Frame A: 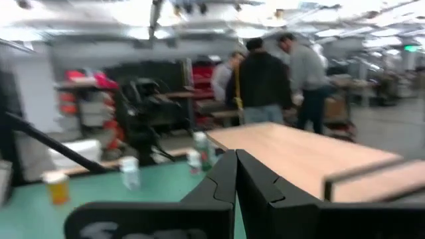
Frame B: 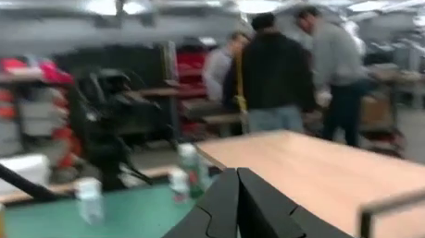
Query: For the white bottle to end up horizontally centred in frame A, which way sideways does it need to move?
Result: right
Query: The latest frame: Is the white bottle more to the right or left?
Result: left
